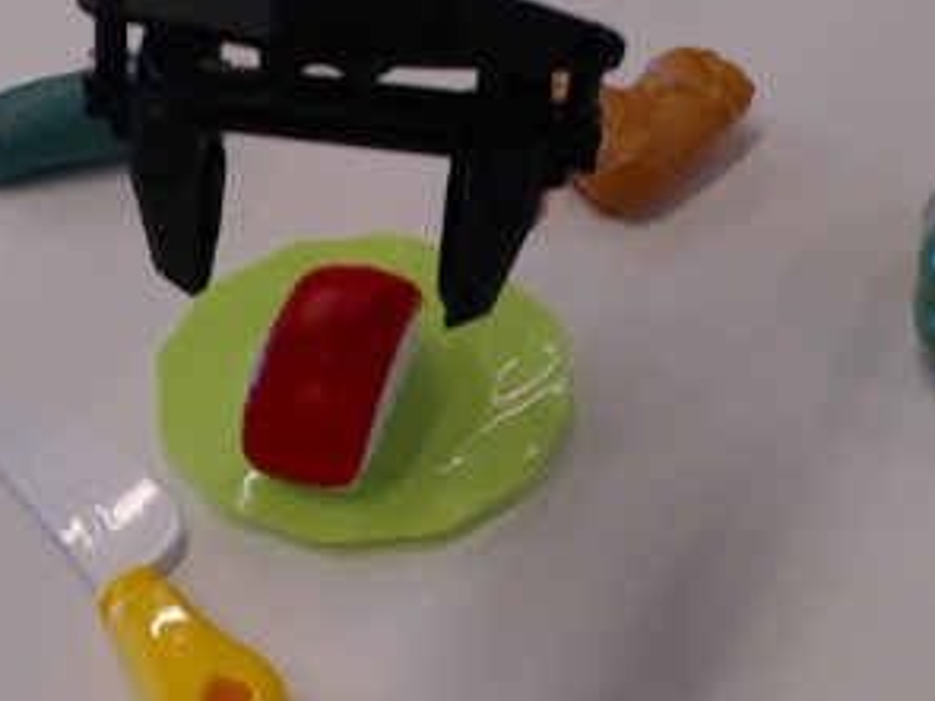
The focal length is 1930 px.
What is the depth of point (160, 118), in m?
0.365
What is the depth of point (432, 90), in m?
0.378
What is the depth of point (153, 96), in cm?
36.4
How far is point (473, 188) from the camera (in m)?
0.372
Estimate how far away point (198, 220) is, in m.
0.384
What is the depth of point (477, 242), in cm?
38.2
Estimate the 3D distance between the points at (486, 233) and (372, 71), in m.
0.043
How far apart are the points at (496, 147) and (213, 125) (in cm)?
5.4
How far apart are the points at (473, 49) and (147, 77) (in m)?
0.062
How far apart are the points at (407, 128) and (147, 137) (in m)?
0.050
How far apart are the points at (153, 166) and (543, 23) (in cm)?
8.0
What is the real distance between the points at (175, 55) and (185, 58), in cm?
0.2
